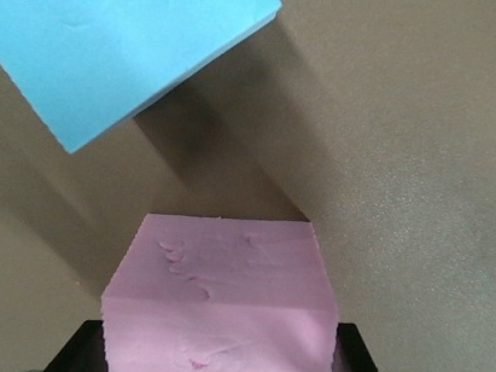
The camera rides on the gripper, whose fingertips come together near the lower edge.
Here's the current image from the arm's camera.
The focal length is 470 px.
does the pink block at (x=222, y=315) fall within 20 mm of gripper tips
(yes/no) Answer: no
